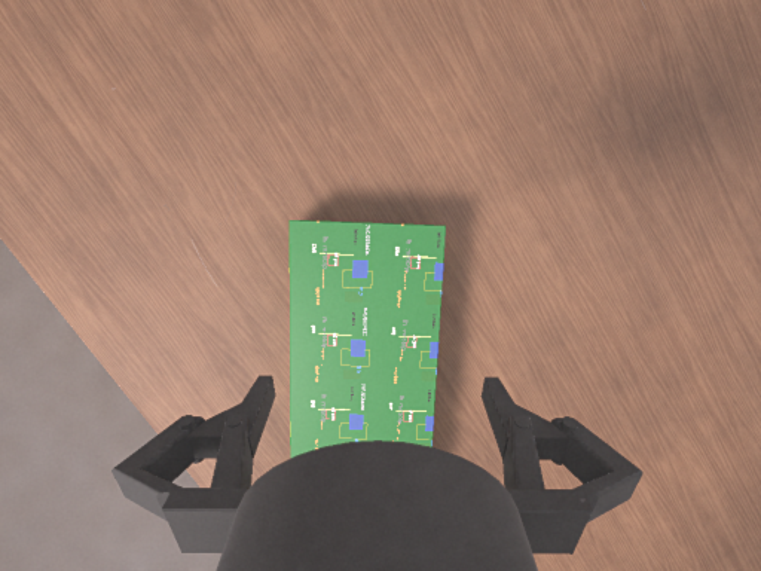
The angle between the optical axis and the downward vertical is 9 deg.
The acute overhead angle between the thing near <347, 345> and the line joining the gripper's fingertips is 88 deg.
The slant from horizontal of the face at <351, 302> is 0 deg.
